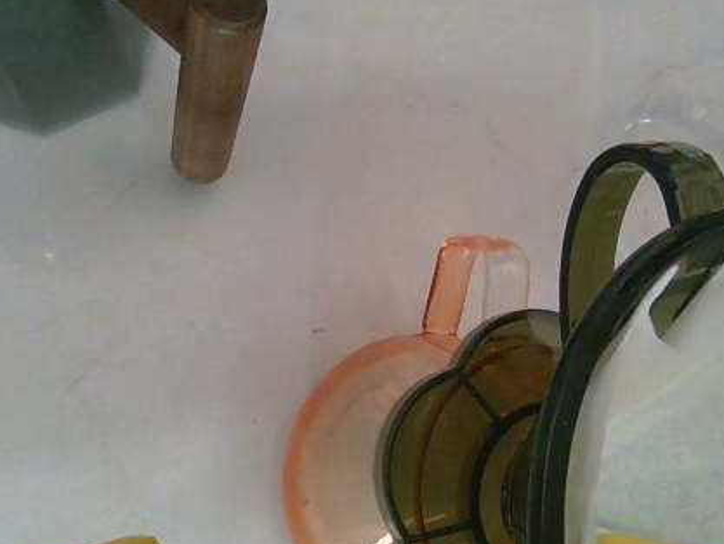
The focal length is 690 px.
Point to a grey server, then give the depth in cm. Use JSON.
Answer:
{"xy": [14, 21], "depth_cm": 18.3}

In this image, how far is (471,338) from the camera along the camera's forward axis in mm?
176

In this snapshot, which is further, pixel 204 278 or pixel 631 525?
pixel 204 278

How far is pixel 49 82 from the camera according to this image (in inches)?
8.45

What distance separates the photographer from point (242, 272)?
25.0 cm

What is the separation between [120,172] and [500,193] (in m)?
0.15

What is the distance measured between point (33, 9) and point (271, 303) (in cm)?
11.9

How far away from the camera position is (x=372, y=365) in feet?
0.83

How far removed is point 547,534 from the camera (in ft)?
0.29

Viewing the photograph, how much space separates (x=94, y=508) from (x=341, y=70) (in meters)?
0.19

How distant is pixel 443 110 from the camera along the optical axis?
0.30 metres

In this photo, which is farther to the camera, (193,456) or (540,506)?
(193,456)

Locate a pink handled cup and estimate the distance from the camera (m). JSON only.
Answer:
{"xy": [335, 499], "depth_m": 0.239}

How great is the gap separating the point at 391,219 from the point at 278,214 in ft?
0.15

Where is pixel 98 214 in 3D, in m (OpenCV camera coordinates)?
(-0.091, -0.020, 0.237)

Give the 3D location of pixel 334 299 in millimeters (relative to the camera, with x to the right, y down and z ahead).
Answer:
(-11, 11, 260)

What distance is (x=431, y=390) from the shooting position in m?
0.17

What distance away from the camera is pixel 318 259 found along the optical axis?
0.858 feet

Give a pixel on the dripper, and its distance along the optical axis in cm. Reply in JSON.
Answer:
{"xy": [474, 508], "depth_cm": 16.2}

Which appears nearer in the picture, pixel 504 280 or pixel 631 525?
pixel 631 525
